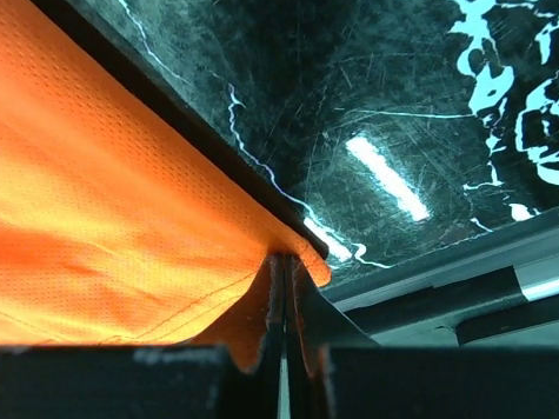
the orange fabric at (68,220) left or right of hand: left
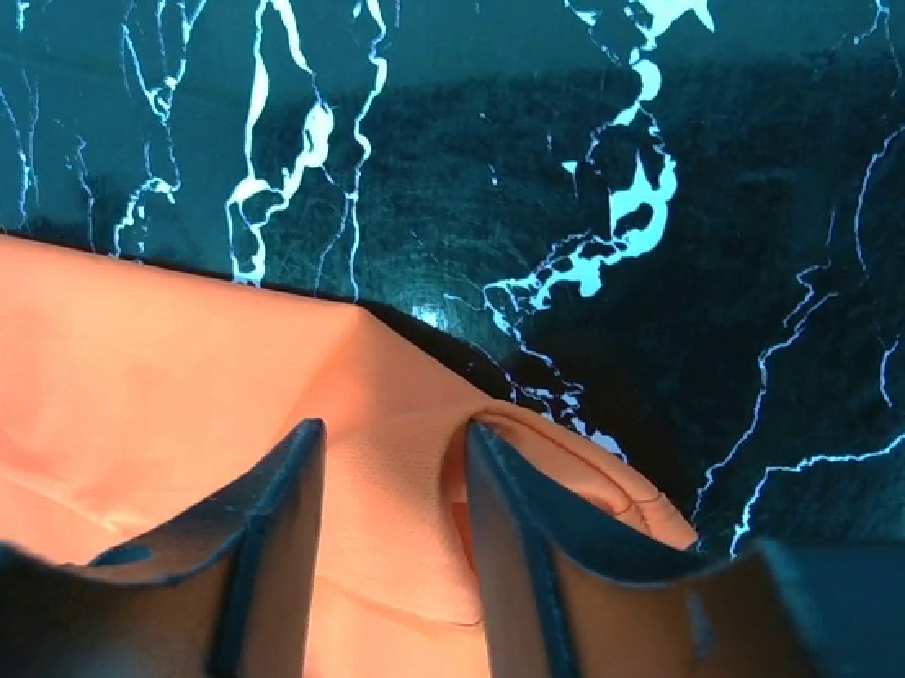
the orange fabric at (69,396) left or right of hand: left
